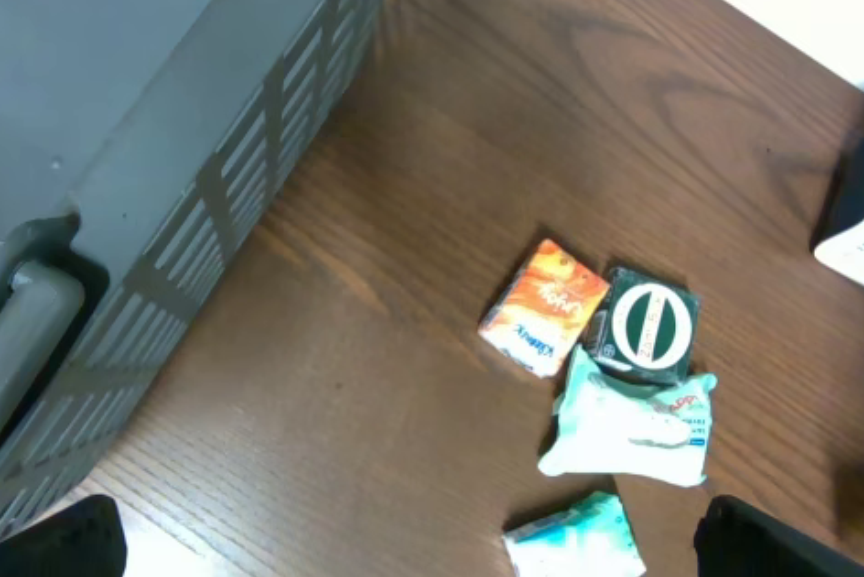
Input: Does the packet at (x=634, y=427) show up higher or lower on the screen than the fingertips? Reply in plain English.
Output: In the photo, the packet at (x=634, y=427) appears higher than the fingertips.
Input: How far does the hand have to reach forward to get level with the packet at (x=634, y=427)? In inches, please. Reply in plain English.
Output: In the pointing direction, the distance still to close between the jaws and the packet at (x=634, y=427) is 9.0 in.
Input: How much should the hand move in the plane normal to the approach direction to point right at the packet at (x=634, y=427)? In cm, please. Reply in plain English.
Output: Aligning the claw with the packet at (x=634, y=427) in the gripper's frame takes 14.1 cm right and 14.7 cm down.
